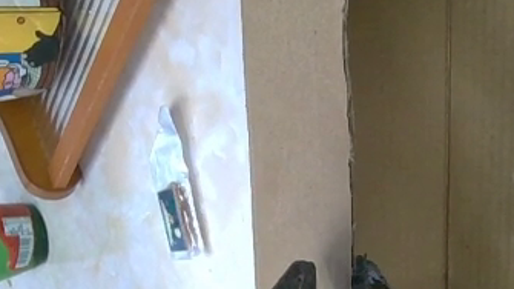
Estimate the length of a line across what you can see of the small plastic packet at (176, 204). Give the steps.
Physical size ≈ 8.8 cm
Endpoints: (158, 117), (187, 257)
Size in pixels = √((187 - 158)² + (257 - 117)²) = 143 px
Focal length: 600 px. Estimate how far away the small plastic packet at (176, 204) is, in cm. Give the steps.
Depth = focal length · physical size / size in pixels = 600 · 8.8 / 143 = 36.9 cm
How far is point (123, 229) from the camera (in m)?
0.432
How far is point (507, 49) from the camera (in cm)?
21.0
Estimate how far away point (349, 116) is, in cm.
13.9
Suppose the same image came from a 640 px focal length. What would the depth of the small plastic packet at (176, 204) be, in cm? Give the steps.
Depth = focal length · physical size / size in pixels = 640 · 8.8 / 143 = 39.4 cm
